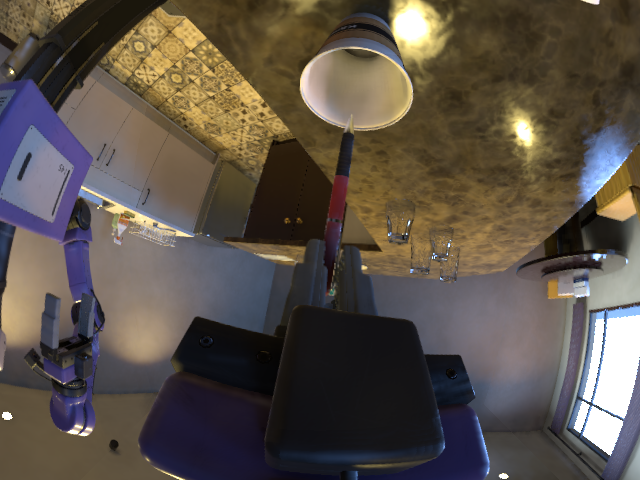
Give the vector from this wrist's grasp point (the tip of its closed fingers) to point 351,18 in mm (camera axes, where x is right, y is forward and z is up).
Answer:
(23, 1, 221)

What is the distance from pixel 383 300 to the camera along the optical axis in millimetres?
3226

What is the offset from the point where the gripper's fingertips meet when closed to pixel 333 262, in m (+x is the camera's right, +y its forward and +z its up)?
(0.002, 0.000, -0.001)

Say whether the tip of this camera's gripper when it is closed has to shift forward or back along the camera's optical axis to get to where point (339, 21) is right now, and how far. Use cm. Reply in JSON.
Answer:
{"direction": "forward", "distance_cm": 2.4}

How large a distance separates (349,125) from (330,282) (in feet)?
0.367

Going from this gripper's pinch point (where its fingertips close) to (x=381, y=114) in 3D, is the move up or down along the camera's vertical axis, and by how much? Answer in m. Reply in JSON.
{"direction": "up", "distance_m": 0.129}

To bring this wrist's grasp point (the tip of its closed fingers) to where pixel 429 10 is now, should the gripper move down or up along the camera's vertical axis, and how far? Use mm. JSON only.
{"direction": "up", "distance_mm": 238}

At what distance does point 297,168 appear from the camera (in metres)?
1.692

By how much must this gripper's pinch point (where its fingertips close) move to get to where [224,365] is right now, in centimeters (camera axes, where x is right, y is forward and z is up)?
(-3.3, -10.1, -2.1)

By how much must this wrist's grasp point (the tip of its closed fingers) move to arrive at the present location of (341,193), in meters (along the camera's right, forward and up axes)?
(0.007, 0.000, 0.044)

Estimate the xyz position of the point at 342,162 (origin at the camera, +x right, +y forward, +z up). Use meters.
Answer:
(0.015, 0.159, 0.053)

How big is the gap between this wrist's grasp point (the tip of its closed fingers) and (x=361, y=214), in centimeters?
56.0

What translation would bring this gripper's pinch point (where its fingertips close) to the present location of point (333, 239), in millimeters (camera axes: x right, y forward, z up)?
(2, -1, 14)

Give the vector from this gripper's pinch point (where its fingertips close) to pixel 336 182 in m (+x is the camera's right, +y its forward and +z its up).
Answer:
(0.004, 0.001, 0.052)

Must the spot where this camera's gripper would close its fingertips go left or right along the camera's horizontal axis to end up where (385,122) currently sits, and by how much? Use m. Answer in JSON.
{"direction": "right", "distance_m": 0.052}

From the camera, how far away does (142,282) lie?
6.726ft

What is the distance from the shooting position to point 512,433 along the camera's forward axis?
1.727m

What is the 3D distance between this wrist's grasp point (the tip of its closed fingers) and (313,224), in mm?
1330
